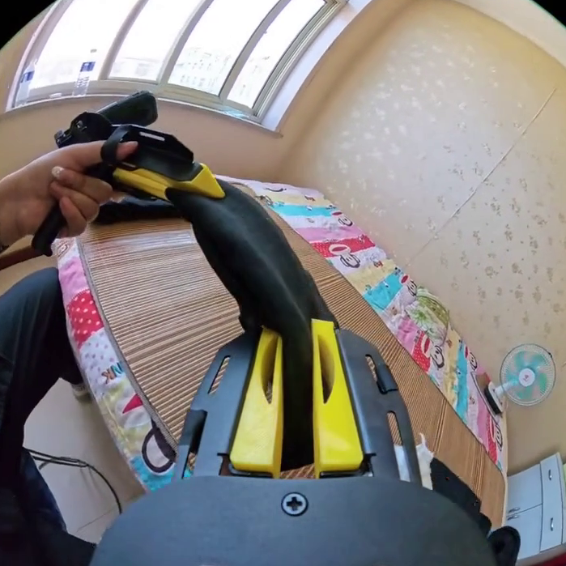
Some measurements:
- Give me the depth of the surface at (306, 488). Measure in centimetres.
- 5.2 cm
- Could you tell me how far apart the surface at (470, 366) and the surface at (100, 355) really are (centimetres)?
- 184.8 cm
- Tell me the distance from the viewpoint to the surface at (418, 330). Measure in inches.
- 42.8 in
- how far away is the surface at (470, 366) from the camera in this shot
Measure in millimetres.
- 1131 mm
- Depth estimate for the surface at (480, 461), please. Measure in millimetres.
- 553 mm
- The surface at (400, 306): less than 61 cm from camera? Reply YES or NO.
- NO
